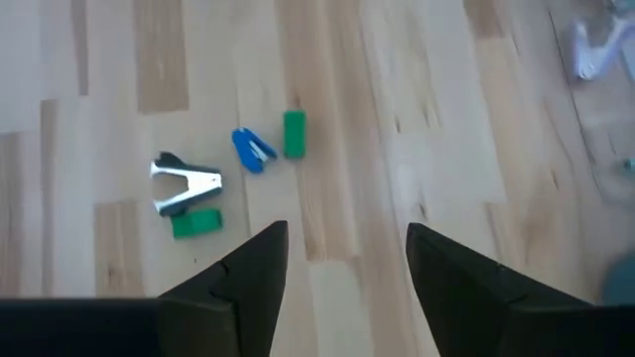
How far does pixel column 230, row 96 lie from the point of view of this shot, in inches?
About 11.4 in from the camera.
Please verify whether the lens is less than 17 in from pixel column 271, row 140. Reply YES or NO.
YES
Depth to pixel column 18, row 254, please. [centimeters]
27.0 cm.
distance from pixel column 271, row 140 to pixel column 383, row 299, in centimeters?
Looks like 16.3 cm.
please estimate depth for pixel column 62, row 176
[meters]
Approximately 0.279 m.
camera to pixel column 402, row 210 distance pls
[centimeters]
Estimated at 27.3 cm.
